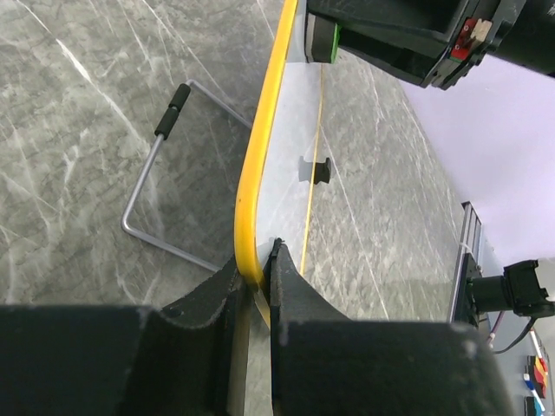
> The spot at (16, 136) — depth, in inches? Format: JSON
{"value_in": 7.7}
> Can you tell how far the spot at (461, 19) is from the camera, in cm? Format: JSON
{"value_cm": 16.5}
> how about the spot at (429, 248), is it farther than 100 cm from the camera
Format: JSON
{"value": false}
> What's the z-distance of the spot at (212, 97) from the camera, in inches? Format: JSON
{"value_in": 12.4}
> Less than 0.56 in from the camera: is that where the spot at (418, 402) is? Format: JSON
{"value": false}
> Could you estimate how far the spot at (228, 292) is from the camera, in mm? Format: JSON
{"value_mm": 91}
